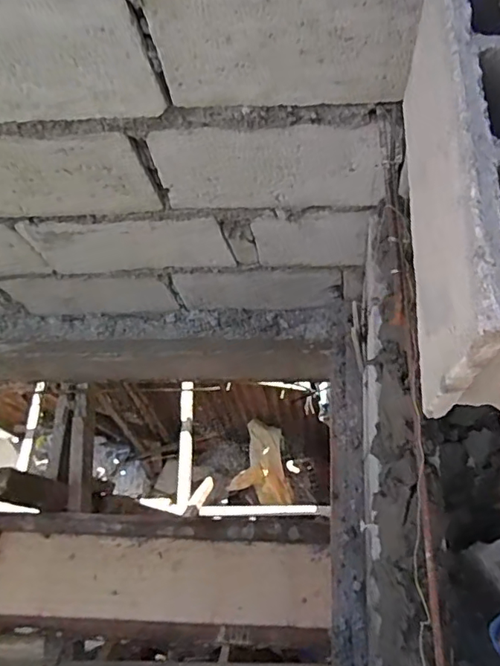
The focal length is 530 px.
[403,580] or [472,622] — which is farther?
[472,622]

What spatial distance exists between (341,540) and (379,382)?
1.934 ft

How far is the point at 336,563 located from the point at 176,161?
0.954 meters

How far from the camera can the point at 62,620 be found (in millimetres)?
1505

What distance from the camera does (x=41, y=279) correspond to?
1281mm

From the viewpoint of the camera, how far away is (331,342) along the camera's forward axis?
1368 mm

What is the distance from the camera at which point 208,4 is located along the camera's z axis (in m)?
0.608

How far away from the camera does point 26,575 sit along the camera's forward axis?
1603 millimetres

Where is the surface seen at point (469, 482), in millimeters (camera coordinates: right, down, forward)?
(469, 314, 1097)

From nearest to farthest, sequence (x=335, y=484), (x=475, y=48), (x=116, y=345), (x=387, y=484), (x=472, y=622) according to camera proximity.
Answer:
(x=475, y=48) < (x=387, y=484) < (x=472, y=622) < (x=335, y=484) < (x=116, y=345)

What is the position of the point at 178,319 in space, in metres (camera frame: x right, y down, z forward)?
(-0.172, -0.036, 1.392)

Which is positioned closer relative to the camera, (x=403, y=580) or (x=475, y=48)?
(x=475, y=48)

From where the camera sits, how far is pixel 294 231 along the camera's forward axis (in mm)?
1016

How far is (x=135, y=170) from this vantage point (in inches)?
34.86

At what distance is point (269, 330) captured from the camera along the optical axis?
136.5cm

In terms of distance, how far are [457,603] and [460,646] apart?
3.00 inches

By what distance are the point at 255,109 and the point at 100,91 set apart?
209mm

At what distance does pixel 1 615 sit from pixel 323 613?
33.67 inches

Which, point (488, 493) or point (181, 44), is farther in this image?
point (488, 493)

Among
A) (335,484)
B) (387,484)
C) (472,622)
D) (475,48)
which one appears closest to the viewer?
(475,48)

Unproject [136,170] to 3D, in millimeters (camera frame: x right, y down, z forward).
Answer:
(-178, -266, 884)

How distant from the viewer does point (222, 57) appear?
26.44 inches

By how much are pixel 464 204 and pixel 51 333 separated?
4.217 feet
